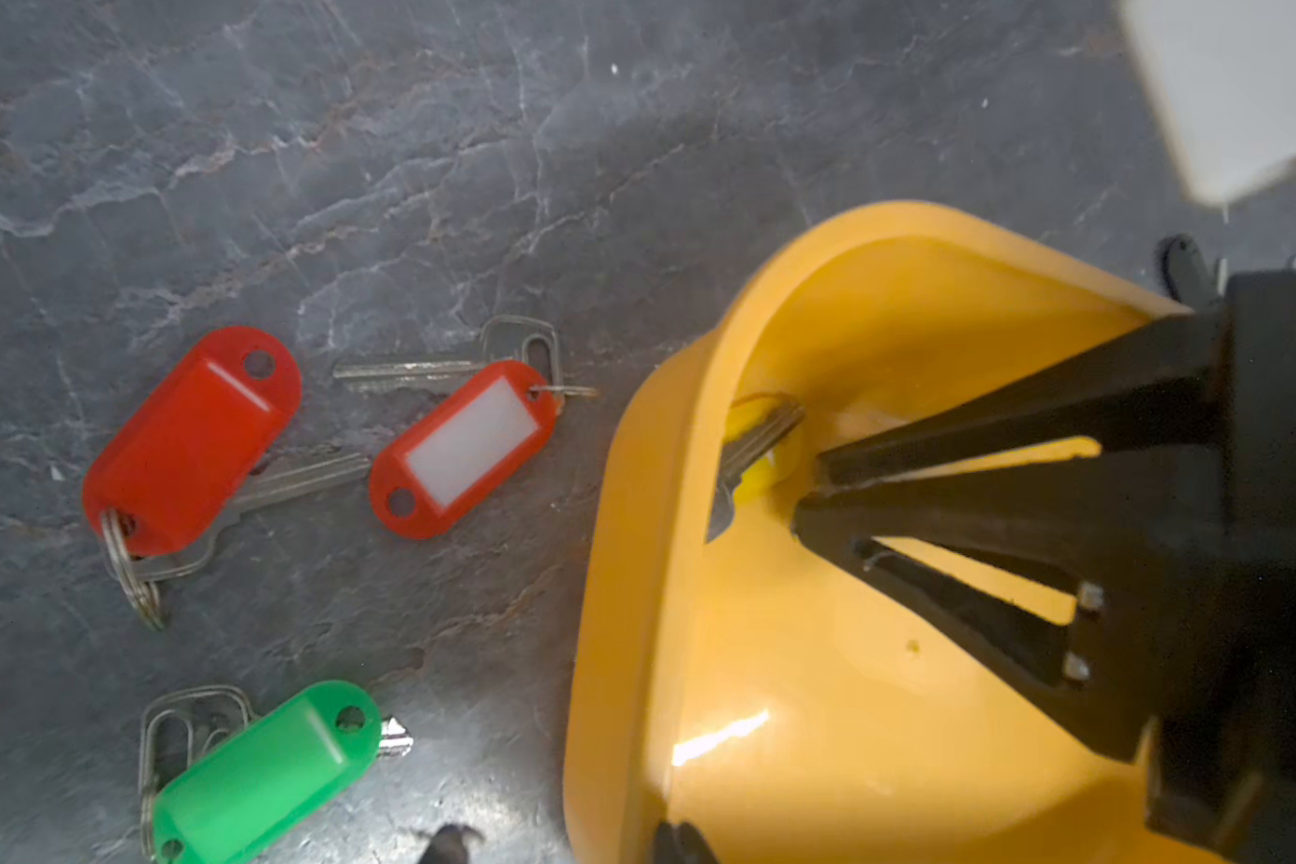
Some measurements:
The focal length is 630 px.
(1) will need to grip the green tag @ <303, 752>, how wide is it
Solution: 2.2 centimeters.
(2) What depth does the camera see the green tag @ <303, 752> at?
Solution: 13.2 centimeters.
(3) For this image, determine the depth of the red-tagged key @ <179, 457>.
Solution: 12.4 centimeters.
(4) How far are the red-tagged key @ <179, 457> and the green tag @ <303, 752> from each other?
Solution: 6.2 centimeters.
